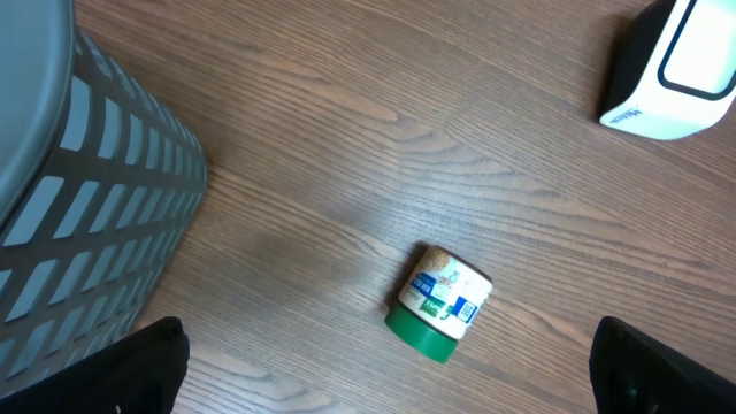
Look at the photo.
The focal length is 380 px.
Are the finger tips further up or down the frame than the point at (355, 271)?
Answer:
down
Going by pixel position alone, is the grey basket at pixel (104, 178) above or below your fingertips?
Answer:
above
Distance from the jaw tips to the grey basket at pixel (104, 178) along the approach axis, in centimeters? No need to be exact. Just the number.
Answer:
7
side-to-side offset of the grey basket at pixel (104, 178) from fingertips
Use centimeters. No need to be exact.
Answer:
left by 11
